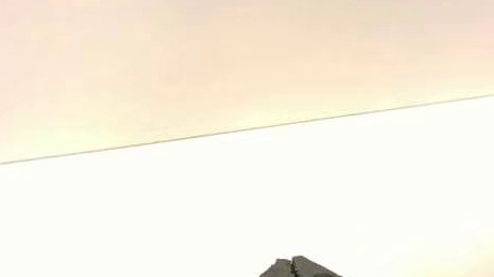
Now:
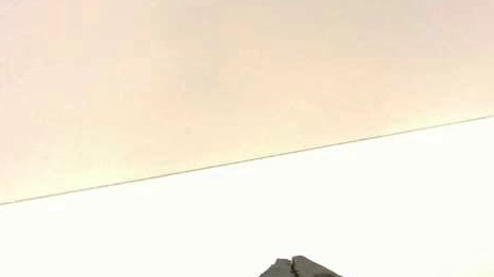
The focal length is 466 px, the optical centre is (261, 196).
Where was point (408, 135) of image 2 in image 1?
[399, 112]
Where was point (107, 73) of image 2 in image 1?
[99, 33]
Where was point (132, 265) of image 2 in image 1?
[119, 230]
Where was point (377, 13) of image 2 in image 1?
out of view
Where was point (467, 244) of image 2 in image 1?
[452, 219]
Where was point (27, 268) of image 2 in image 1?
[13, 230]
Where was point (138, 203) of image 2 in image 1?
[127, 169]
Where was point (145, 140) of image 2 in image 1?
[135, 105]
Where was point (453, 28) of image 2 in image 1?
[448, 4]
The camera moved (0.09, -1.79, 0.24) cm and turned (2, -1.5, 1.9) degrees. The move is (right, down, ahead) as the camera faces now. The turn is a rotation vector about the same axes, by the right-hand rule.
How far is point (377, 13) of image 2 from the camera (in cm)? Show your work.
In image 1: out of view, so can't triangulate
Depth by eye ≈ 54.1 cm
